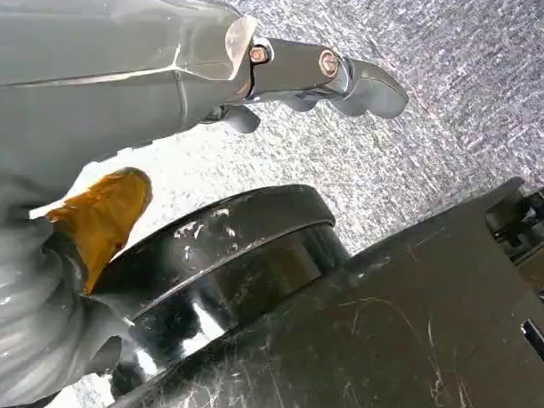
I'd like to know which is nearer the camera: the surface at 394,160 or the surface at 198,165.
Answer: The surface at 394,160
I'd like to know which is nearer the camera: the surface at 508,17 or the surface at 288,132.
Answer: The surface at 508,17
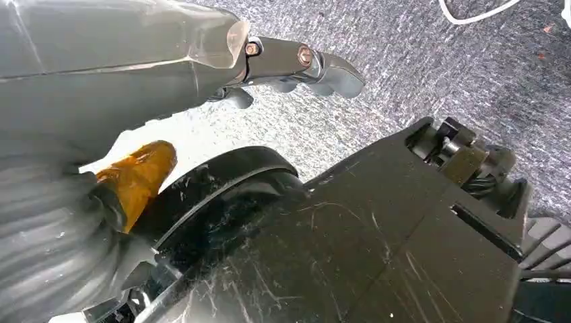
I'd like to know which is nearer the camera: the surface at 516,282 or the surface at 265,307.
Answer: The surface at 265,307
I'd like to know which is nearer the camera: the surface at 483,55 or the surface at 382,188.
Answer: The surface at 382,188
